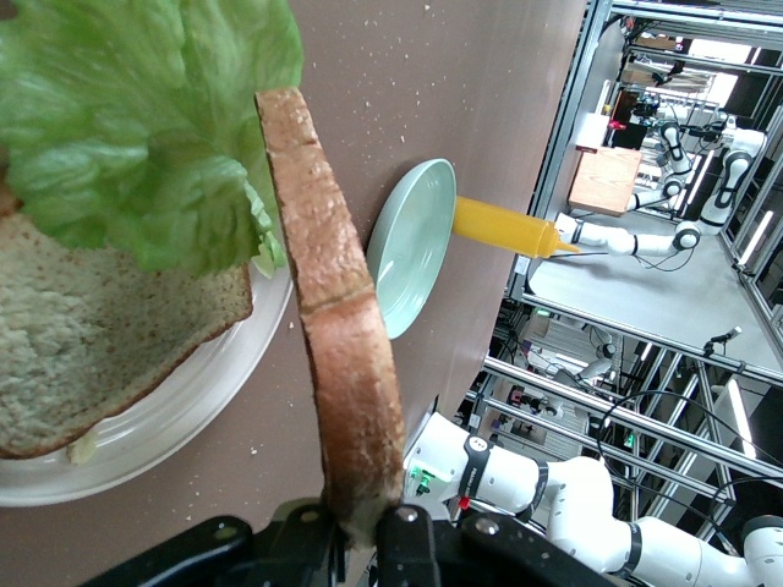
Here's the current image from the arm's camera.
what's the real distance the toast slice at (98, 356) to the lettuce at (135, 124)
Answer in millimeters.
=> about 100 millimeters
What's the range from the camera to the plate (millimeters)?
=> about 252 millimeters
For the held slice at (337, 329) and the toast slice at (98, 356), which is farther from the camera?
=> the toast slice
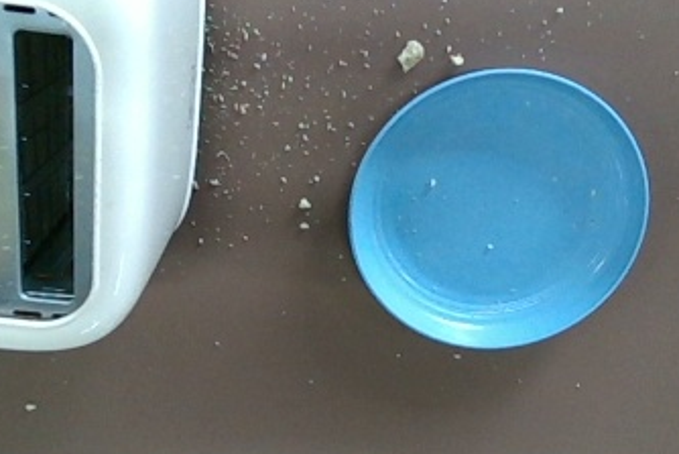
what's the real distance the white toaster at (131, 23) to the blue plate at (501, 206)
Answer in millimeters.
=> about 292 millimeters
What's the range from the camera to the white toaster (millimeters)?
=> about 336 millimeters
